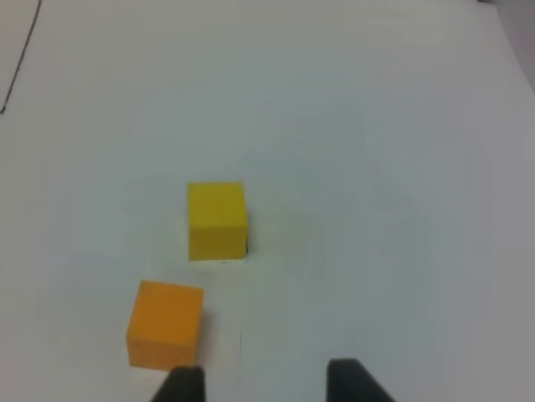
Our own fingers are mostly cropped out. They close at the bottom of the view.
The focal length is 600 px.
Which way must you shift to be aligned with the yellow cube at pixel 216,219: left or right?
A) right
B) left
B) left
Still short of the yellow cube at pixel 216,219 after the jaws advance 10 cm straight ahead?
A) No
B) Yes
B) Yes
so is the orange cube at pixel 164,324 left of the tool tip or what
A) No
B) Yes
B) Yes
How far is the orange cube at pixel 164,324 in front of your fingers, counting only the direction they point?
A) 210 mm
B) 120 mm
A) 210 mm
